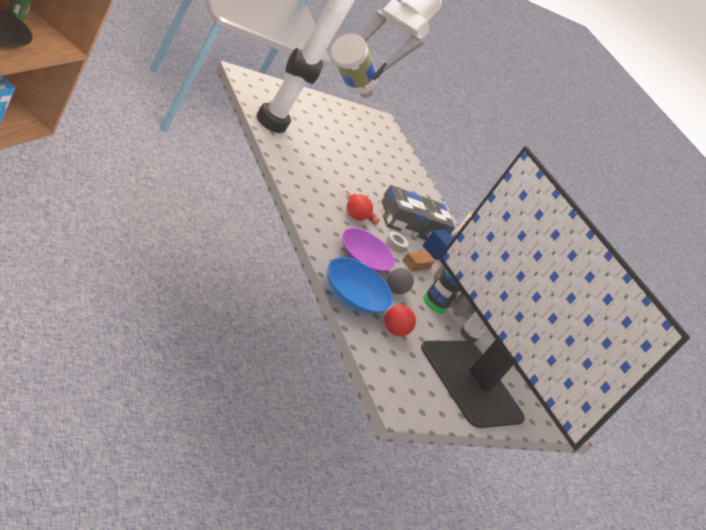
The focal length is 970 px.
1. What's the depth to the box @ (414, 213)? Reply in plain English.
Measured from the camera, the box @ (414, 213) is 2.3 meters away.
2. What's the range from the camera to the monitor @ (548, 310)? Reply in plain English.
The monitor @ (548, 310) appears at a camera distance of 1.8 meters.
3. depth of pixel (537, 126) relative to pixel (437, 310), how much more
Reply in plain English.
Taking pixel (437, 310) as the reference, pixel (537, 126) is farther away by 3.3 meters.
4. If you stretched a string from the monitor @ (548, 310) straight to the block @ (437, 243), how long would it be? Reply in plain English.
The distance from the monitor @ (548, 310) to the block @ (437, 243) is 0.5 meters.
